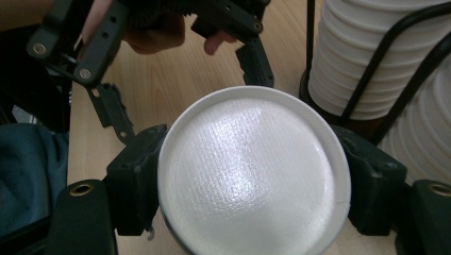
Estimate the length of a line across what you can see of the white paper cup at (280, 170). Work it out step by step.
Real size ≈ 6.3 cm
Endpoints: (159, 170), (348, 170)
Apparent size = 348 − 159 = 189 px
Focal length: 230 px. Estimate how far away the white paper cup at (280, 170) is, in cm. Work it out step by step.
Depth = focal length × real size ÷ apparent size = 230 × 6.3 ÷ 189 = 7.7 cm
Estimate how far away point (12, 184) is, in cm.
23.5
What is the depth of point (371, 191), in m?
0.070
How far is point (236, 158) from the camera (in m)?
0.081
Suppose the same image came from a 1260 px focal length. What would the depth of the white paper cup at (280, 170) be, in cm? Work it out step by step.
Depth = focal length × real size ÷ apparent size = 1260 × 6.3 ÷ 189 = 42.0 cm
